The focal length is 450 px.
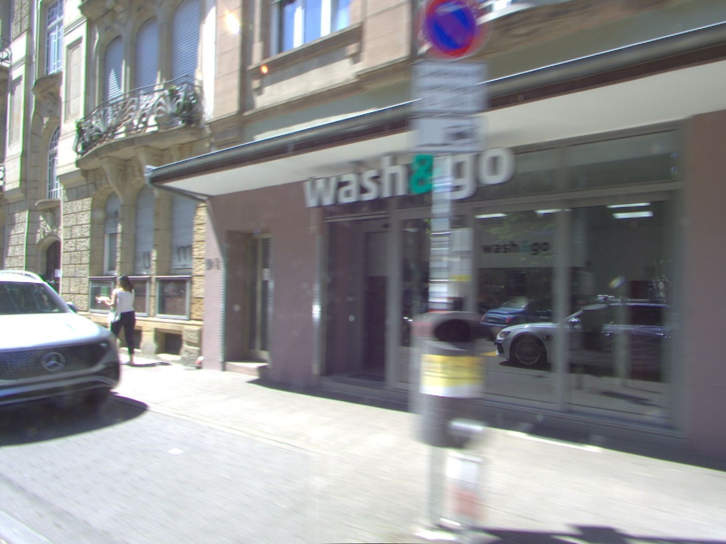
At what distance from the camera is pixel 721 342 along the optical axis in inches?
150

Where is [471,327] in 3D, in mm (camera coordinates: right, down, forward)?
(1333, 652, 5430)

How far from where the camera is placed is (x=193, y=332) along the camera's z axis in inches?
329

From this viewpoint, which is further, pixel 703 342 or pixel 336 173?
pixel 336 173

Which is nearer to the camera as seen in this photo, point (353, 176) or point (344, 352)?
point (353, 176)

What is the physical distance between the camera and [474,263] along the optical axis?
10411 millimetres

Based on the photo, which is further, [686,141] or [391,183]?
[391,183]

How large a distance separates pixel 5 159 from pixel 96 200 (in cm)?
681

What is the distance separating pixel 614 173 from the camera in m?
5.87

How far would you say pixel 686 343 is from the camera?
3.97 meters

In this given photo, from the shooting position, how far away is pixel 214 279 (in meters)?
8.02

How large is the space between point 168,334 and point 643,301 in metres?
8.32

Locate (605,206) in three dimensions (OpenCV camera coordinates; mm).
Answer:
(2479, -648, 4497)

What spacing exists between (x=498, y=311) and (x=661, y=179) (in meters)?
4.54

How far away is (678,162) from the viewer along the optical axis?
405 centimetres

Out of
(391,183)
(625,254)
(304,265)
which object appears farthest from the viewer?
(625,254)

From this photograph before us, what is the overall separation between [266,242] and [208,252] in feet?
5.00

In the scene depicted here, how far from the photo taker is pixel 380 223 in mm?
5956

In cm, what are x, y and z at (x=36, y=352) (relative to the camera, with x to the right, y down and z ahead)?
(-351, 84, 487)

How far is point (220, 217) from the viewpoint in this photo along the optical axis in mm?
7950

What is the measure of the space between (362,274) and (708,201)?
211 inches

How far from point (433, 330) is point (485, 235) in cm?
502

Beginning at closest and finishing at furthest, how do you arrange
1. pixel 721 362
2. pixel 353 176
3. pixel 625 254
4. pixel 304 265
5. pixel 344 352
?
pixel 721 362 < pixel 353 176 < pixel 304 265 < pixel 344 352 < pixel 625 254
